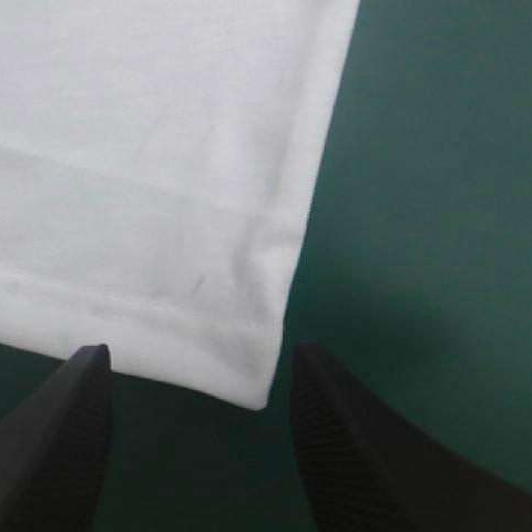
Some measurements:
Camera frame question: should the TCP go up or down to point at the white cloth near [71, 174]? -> up
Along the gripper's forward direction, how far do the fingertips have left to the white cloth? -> around 5.0 cm
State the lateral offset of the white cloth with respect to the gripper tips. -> left by 3.6 cm
